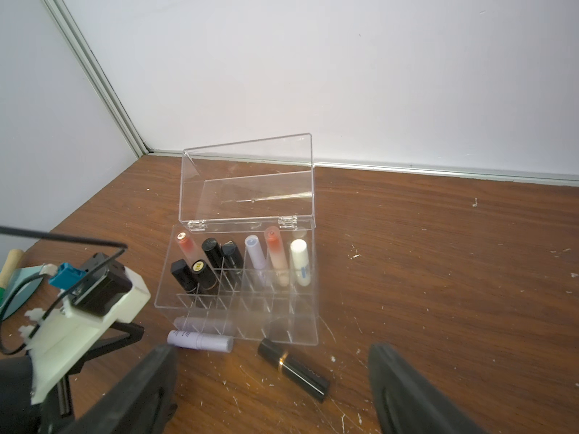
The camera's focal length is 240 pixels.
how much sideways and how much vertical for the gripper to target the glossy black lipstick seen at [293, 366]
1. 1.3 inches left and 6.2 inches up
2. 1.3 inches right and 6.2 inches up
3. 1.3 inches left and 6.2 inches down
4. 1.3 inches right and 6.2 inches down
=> 4
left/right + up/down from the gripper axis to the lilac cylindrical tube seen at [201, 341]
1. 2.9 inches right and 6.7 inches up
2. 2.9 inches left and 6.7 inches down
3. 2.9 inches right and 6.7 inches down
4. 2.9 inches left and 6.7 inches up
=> 2
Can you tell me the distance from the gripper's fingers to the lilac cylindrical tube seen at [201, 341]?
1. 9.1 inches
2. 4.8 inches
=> 1
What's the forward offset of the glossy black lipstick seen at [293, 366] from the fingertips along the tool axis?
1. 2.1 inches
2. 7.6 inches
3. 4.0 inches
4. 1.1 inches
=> 3
